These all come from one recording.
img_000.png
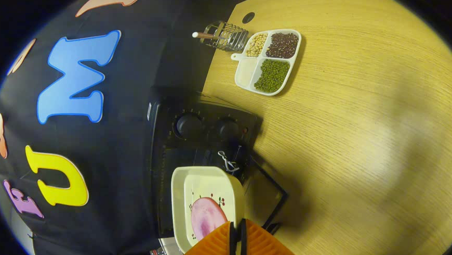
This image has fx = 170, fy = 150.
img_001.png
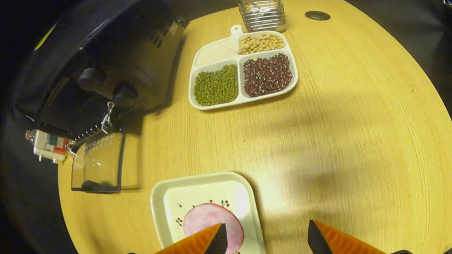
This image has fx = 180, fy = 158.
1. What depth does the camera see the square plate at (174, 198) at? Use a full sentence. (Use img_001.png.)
Measured from the camera, the square plate at (174, 198) is 252 mm away.
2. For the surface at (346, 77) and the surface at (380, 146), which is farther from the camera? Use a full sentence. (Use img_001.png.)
When the surface at (346, 77) and the surface at (380, 146) are compared by camera distance, the farther is the surface at (346, 77).
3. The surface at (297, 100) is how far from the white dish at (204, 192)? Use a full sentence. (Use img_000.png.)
The distance separating the white dish at (204, 192) and the surface at (297, 100) is roughly 214 mm.
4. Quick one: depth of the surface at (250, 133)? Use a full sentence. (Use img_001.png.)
The surface at (250, 133) sits 246 mm from the camera.
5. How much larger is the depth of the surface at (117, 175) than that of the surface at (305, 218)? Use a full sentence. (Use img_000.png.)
The depth of the surface at (117, 175) exceeds that of the surface at (305, 218) by 314 mm.
